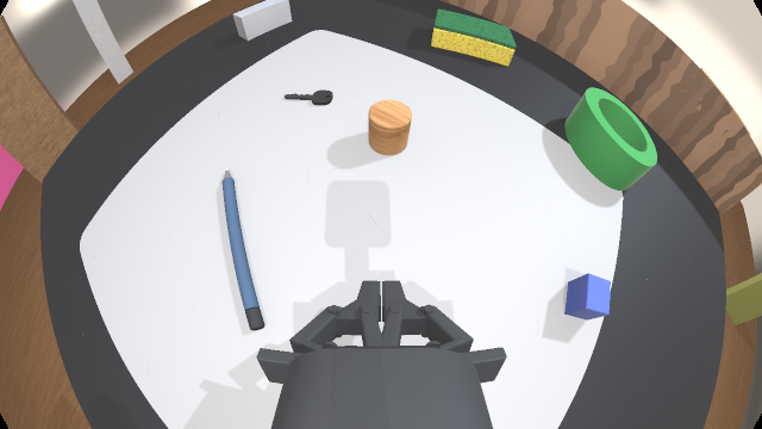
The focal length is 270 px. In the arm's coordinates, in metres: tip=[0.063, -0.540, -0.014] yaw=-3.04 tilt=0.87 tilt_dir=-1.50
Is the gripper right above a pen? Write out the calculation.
Pen: pixel (241, 255)
Going straight down, the gripper lands at: (380, 295)
Error right in the image: about -0.091 m
Error up in the image: about 0.019 m
Image right, in the arm's axes = (cos(yaw), sin(yaw)) = (cos(-3.04), sin(-3.04)) = (-0.995, -0.101)
Image up, in the arm's axes = (-sin(yaw), cos(yaw)) = (0.101, -0.995)
Move = error right * image right + error up * image up = -0.091 * (-0.995, -0.101) + 0.019 * (0.101, -0.995) = (0.092, -0.010) m
Target = tip + move = (0.063, -0.540) + (0.092, -0.010) = (0.155, -0.550) m
Distance to move = sqrt(0.092^2 + (-0.010)^2) = 0.093 m
Lined up (within 0.02 m)? 0.093 >= 0.02, so no
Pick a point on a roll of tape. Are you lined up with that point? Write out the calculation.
Roll of tape: pixel (606, 144)
Going straight down, the gripper lands at: (380, 295)
Error right in the image: about 0.213 m
Error up in the image: about 0.113 m
Image right, in the arm's axes = (cos(yaw), sin(yaw)) = (cos(-3.04), sin(-3.04)) = (-0.995, -0.101)
Image up, in the arm's axes = (-sin(yaw), cos(yaw)) = (0.101, -0.995)
Move = error right * image right + error up * image up = 0.213 * (-0.995, -0.101) + 0.113 * (0.101, -0.995) = (-0.201, -0.134) m
Target = tip + move = (0.063, -0.540) + (-0.201, -0.134) = (-0.138, -0.674) m
Distance to move = sqrt((-0.201)^2 + (-0.134)^2) = 0.242 m
Lined up (within 0.02 m)? 0.242 >= 0.02, so no
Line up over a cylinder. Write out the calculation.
Cylinder: pixel (389, 126)
Going straight down, the gripper lands at: (380, 295)
Error right in the image: about 0.006 m
Error up in the image: about 0.108 m
Image right, in the arm's axes = (cos(yaw), sin(yaw)) = (cos(-3.04), sin(-3.04)) = (-0.995, -0.101)
Image up, in the arm's axes = (-sin(yaw), cos(yaw)) = (0.101, -0.995)
Move = error right * image right + error up * image up = 0.006 * (-0.995, -0.101) + 0.108 * (0.101, -0.995) = (0.005, -0.108) m
Target = tip + move = (0.063, -0.540) + (0.005, -0.108) = (0.068, -0.648) m
Distance to move = sqrt(0.005^2 + (-0.108)^2) = 0.108 m
Lined up before moving (within 0.02 m)? 0.108 >= 0.02, so no
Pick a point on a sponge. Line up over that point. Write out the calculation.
Sponge: pixel (473, 37)
Going straight down, the gripper lands at: (380, 295)
Error right in the image: about 0.116 m
Error up in the image: about 0.289 m
Image right, in the arm's axes = (cos(yaw), sin(yaw)) = (cos(-3.04), sin(-3.04)) = (-0.995, -0.101)
Image up, in the arm's axes = (-sin(yaw), cos(yaw)) = (0.101, -0.995)
Move = error right * image right + error up * image up = 0.116 * (-0.995, -0.101) + 0.289 * (0.101, -0.995) = (-0.086, -0.299) m
Target = tip + move = (0.063, -0.540) + (-0.086, -0.299) = (-0.023, -0.839) m
Distance to move = sqrt((-0.086)^2 + (-0.299)^2) = 0.311 m
Lined up before moving (within 0.02 m)? 0.311 >= 0.02, so no
